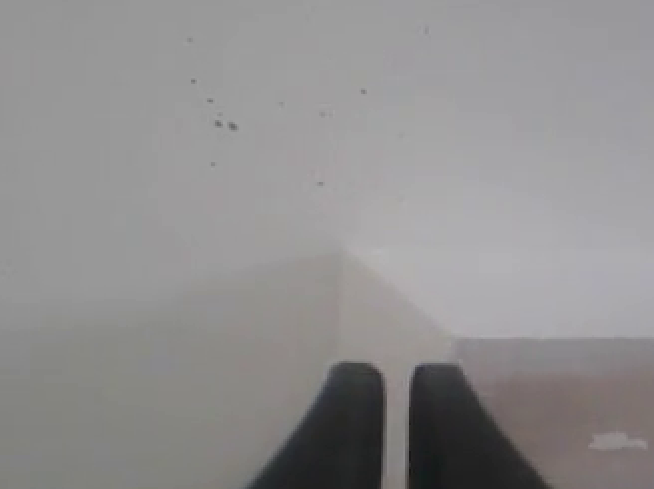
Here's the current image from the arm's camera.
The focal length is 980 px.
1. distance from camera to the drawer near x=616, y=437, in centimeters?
50.0 cm.
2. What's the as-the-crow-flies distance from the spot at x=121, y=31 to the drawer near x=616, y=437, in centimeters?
Somewhere around 36.2 cm.
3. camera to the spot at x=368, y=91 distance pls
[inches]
About 24.4 in.
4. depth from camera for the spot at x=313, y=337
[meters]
It's 0.642 m away.
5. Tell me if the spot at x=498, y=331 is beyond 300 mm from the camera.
Yes
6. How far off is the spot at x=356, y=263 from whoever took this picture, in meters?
Looks like 0.619 m.
